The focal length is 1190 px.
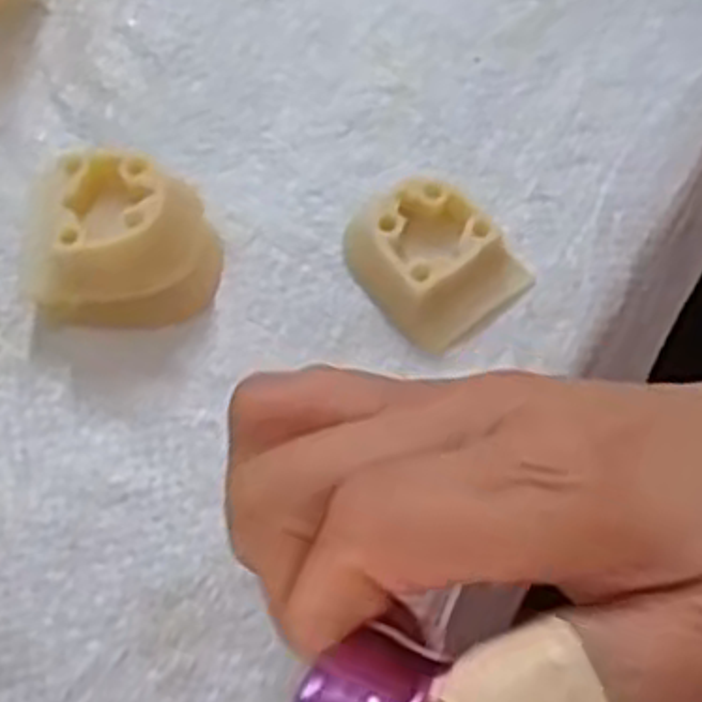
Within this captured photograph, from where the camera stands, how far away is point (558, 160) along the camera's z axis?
34.6 cm

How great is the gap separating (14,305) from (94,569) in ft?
0.25

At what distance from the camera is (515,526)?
18.5 cm

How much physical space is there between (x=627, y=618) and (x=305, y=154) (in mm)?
195

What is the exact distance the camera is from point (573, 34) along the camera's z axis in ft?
1.20

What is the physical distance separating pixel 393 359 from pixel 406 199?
4.3cm

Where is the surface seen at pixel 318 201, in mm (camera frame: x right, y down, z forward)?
(-9, -42, 337)

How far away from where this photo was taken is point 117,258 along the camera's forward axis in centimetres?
29.6

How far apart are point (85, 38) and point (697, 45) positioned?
187 millimetres

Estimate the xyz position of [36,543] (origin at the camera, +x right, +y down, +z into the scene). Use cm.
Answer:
(-7.5, 4.6, 28.7)

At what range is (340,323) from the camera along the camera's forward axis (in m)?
0.32

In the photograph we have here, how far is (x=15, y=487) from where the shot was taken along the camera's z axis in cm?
29.4

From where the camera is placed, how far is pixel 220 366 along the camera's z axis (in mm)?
311

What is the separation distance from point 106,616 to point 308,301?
9.8cm

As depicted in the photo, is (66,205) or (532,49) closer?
(66,205)

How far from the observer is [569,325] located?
32.2cm

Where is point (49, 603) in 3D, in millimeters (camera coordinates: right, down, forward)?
(-70, 59, 280)

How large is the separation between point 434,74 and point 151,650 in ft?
0.62

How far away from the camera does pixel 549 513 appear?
18.5cm
